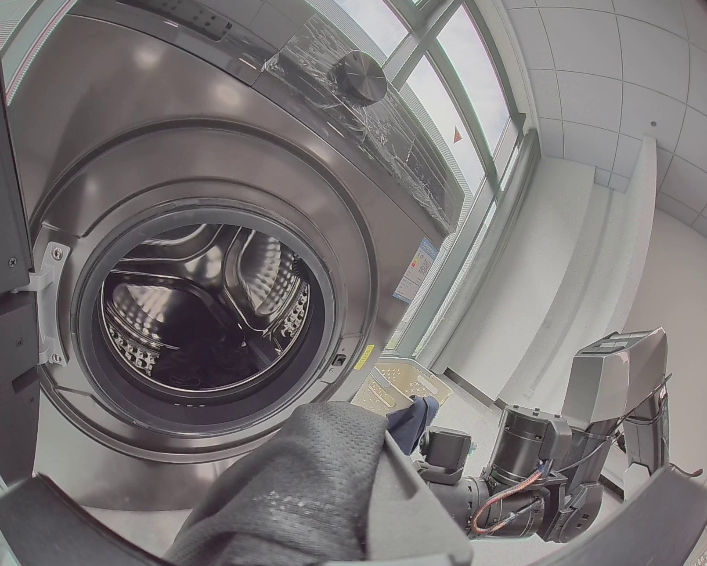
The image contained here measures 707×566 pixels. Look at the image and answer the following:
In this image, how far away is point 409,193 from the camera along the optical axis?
0.984 ft

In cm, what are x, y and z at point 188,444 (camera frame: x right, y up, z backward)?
(-25.5, -24.7, -25.3)

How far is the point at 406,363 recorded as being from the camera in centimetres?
96.6

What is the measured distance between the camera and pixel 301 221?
0.792 ft

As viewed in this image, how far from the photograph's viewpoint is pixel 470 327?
7.257ft

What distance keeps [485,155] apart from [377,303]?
2152mm

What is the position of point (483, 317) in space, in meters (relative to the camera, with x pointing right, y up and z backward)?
(1.343, -0.349, -2.151)

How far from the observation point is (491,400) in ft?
6.320

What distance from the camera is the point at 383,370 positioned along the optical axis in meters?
0.855

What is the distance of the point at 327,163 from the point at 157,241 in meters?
0.385

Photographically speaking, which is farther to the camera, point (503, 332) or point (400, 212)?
point (503, 332)

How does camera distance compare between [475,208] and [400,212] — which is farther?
[475,208]

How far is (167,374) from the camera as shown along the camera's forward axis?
0.298 metres

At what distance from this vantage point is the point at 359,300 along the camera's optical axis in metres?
0.340

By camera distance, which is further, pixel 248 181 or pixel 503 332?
pixel 503 332

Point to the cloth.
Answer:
(305, 485)

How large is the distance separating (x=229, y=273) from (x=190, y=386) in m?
0.258

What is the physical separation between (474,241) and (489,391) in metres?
1.507
